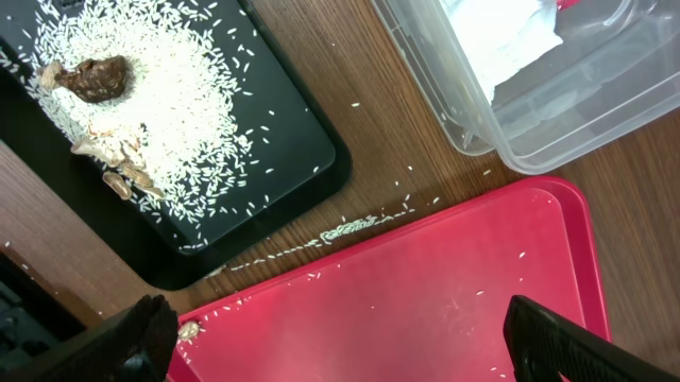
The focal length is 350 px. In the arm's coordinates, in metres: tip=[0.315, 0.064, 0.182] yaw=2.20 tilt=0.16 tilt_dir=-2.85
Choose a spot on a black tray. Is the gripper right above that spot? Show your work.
Black tray: pixel (308, 146)
Spot straight below the gripper: (327, 161)
Error right in the image: about -0.015 m
Error up in the image: about 0.011 m
Image right, in the arm's axes = (cos(yaw), sin(yaw)) = (cos(2.20), sin(2.20)) = (-0.589, 0.808)
Image up, in the arm's axes = (-sin(yaw), cos(yaw)) = (-0.808, -0.589)
Move = error right * image right + error up * image up = -0.015 * (-0.589, 0.808) + 0.011 * (-0.808, -0.589) = (0.000, -0.019) m
Target = tip + move = (0.315, 0.064) + (0.000, -0.019) = (0.315, 0.045) m
Distance to move = sqrt(0.000^2 + (-0.019)^2) = 0.019 m
Lined up (within 0.02 m)? 0.019 < 0.02, so yes
